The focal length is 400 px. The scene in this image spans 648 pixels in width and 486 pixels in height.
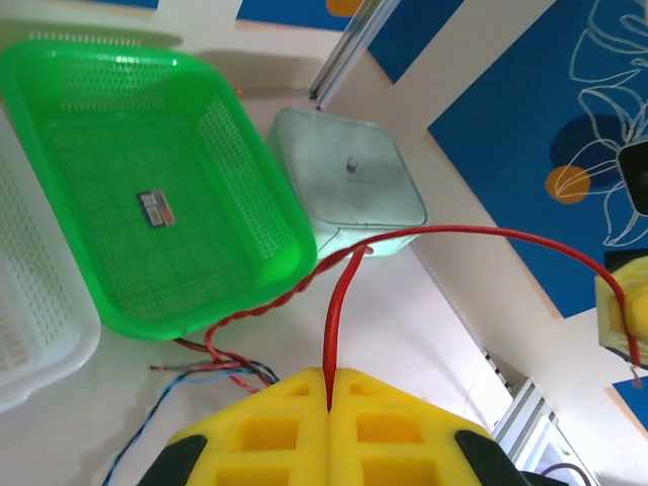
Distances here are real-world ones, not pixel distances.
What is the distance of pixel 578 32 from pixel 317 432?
69.3cm

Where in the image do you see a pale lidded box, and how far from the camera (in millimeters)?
(349,182), 618 millimeters

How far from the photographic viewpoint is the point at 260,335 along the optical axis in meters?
0.511

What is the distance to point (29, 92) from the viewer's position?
44.5cm

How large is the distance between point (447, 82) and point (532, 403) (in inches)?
23.55

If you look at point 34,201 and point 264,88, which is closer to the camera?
point 34,201

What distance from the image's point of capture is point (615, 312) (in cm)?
16.9

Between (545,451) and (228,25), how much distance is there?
87.1 cm

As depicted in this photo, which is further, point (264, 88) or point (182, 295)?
point (264, 88)

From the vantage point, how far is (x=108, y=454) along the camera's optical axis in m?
0.372

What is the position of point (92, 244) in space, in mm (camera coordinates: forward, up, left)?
(455, -2, 267)

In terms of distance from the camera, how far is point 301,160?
58.1 centimetres

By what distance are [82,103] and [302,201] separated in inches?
12.35

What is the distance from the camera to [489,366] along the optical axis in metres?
0.707

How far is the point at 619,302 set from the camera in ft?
0.541

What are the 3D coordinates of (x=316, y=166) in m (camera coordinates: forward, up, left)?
(0.594, 0.113, 0.012)

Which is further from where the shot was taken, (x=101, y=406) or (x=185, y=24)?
(x=185, y=24)

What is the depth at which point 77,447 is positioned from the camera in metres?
0.363
